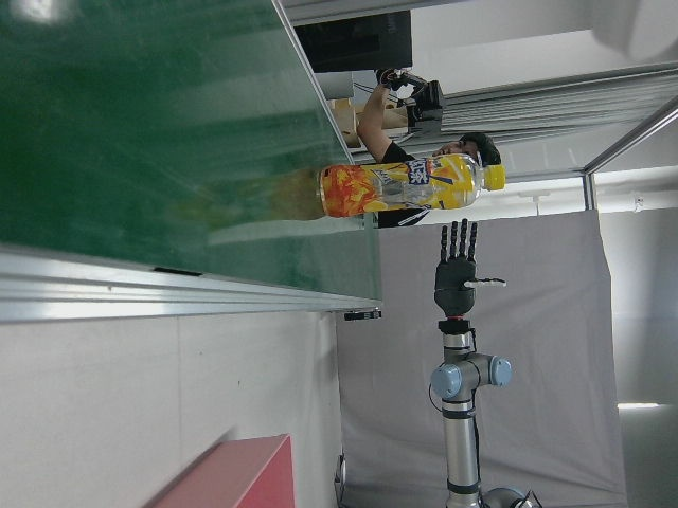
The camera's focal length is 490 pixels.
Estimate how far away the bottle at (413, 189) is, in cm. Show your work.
Actual span ~ 5.6 cm
Opposite edges: (410, 161), (415, 207)
Span in the image = sqrt((415 - 410)**2 + (207 - 161)**2) = 46 px
Distance from the camera = focal length * actual span / span in the image = 490 * 5.6 / 46 = 59.7 cm
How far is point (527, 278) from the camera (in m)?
1.687
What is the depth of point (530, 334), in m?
1.666
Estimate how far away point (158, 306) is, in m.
0.205
